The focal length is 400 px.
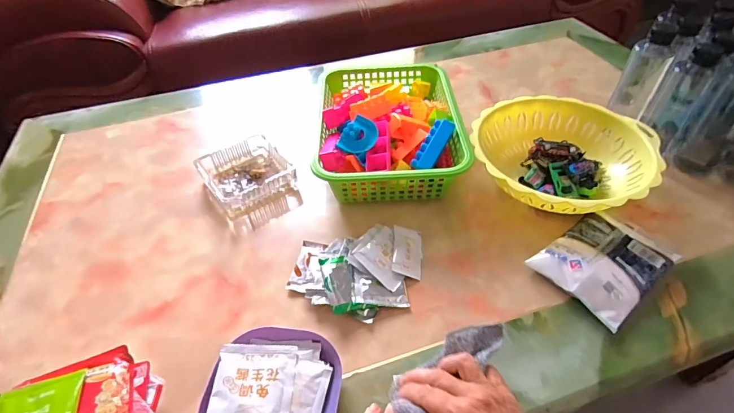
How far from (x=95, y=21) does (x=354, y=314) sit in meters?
1.224

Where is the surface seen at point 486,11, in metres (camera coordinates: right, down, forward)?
(0.391, -0.641, 1.312)

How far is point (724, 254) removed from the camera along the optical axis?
0.503m

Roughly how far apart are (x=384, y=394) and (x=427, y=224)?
0.234m

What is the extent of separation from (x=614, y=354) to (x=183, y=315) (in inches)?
19.11

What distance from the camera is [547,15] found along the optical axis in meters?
1.401

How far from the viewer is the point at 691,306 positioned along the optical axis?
45.8 centimetres

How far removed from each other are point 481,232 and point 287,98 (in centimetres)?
50.4

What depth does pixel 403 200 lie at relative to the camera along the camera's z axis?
1.923 ft

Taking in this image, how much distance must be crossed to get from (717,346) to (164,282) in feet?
2.139

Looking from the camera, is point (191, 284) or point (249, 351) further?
point (191, 284)

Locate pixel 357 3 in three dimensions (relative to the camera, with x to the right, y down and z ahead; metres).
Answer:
(-0.030, -0.662, 1.303)

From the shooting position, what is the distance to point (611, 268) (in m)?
0.464

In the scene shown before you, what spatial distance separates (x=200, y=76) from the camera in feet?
4.131

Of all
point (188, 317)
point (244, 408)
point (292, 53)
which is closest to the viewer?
point (244, 408)

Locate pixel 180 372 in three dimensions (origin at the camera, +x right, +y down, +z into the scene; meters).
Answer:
(-0.196, 0.174, 0.421)

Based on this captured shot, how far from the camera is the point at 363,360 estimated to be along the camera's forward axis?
0.433m

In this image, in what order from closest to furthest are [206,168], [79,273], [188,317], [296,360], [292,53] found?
[296,360]
[188,317]
[79,273]
[206,168]
[292,53]

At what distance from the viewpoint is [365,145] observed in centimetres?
55.9

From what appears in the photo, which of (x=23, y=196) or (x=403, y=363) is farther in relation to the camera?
(x=23, y=196)

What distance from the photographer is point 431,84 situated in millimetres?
710

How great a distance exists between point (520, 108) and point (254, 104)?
1.679ft

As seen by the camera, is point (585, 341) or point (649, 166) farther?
point (649, 166)
